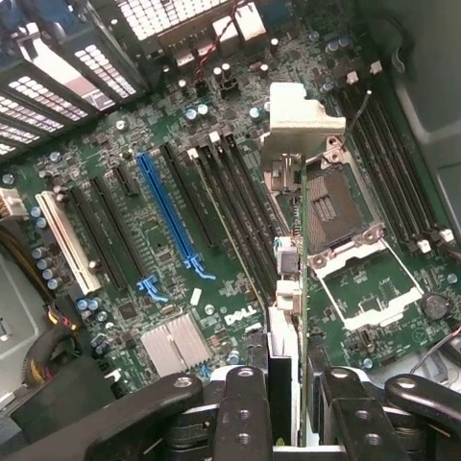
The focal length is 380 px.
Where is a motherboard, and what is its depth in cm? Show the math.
Location: (162, 206)
Edge pixels: (77, 311), (420, 156)
Size in the image = sqrt((420 - 77)^2 + (311 - 156)^2) = 376 px
Real size ≈ 30.8 cm
Depth = focal length * real size / size in the image = 380 * 30.8 / 376 = 31.1 cm
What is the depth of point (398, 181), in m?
0.310
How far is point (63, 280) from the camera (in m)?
0.305
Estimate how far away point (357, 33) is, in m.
0.303
